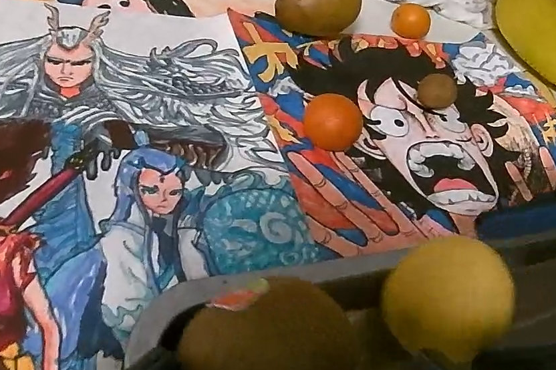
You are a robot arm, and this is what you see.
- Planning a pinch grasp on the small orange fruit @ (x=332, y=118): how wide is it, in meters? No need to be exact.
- Just about 0.03 m.
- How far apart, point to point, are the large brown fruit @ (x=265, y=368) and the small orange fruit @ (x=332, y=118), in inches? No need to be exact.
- approx 7 in
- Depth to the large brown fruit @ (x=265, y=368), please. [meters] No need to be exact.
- It's about 0.14 m away.
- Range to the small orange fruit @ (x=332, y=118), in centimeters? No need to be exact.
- Estimated at 27 cm.
